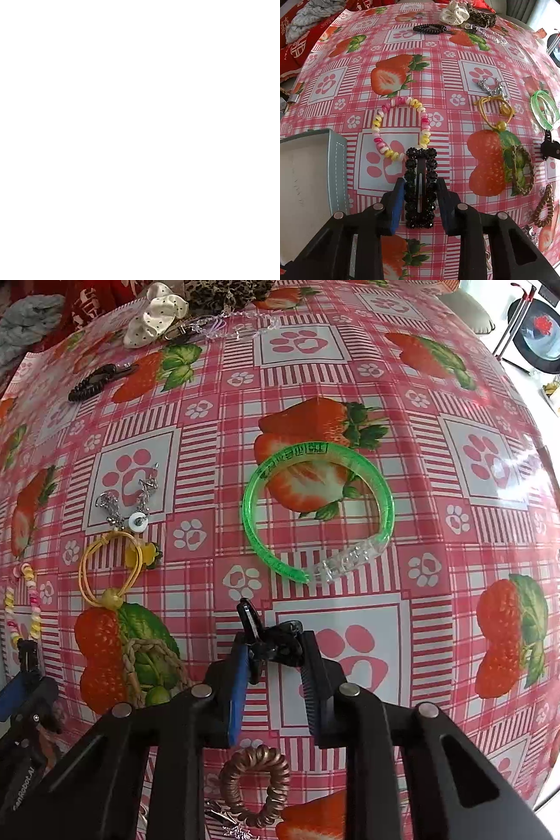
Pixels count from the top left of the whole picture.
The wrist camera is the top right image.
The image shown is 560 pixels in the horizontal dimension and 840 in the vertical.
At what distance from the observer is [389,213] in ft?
0.229

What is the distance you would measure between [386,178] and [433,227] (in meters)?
0.070

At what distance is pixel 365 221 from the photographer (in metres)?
0.059

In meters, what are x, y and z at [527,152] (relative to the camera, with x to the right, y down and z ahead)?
(0.135, 0.014, 0.126)

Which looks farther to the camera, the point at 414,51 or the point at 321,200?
the point at 414,51

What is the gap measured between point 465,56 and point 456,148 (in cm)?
15.7

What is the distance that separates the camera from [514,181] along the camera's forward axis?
4.68 inches

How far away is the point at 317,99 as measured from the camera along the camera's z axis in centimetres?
16.2

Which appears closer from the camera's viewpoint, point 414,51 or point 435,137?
point 435,137

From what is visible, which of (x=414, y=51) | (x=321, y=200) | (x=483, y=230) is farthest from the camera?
(x=414, y=51)

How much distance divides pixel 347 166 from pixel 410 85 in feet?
0.404

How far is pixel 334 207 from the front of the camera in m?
0.090

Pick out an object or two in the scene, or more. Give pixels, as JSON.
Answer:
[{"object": "pink-yellow bead bracelet", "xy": [400, 126]}, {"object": "clear chain", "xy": [495, 36]}, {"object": "leopard scrunchie", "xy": [482, 16]}, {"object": "cream scrunchie", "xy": [453, 12]}, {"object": "braided cord bracelet", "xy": [521, 170]}, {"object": "open grey box", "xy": [296, 171]}]

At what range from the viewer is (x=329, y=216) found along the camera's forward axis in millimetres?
109

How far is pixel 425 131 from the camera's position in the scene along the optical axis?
0.136 m

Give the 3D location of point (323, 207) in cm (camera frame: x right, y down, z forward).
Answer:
(-11.6, 7.8, 11.2)

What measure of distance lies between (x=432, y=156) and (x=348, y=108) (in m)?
0.123

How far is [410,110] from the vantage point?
148mm
